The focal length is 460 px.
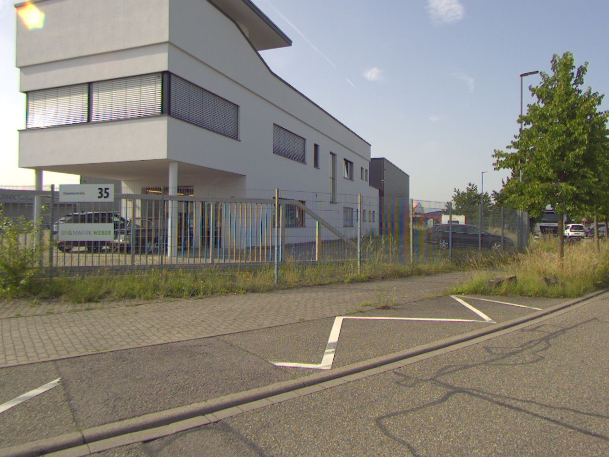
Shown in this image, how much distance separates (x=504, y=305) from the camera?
27.2 feet

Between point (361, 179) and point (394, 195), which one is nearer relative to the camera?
point (394, 195)

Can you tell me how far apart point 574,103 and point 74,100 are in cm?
1703

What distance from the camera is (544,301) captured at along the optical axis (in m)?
8.89

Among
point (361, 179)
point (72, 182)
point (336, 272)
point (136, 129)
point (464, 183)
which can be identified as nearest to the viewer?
point (72, 182)

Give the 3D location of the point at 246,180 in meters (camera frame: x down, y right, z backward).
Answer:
(-2.24, -2.80, -22.12)

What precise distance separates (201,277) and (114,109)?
9.73 meters

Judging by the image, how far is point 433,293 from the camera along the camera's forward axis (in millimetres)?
9242

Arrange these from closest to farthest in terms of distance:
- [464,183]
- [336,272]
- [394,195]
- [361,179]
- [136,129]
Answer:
[336,272] → [394,195] → [136,129] → [361,179] → [464,183]

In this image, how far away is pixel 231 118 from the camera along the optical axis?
2077cm

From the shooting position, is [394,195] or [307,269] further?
[394,195]

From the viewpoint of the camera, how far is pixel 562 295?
9546mm

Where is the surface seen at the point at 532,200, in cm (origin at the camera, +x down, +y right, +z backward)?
(-75, 637, -1309)

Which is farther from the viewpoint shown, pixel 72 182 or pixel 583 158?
pixel 583 158

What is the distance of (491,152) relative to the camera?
1299 cm

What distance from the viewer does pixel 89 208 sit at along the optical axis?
418 inches

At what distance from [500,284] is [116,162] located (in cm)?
1445

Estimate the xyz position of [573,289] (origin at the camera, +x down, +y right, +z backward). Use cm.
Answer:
(127, 586, -1032)

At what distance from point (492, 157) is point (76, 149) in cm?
1488

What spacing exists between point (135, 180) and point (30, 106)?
6464 millimetres

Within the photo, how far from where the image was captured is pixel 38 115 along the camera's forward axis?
1832cm

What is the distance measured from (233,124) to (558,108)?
1375 cm

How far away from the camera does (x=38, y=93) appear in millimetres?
18439
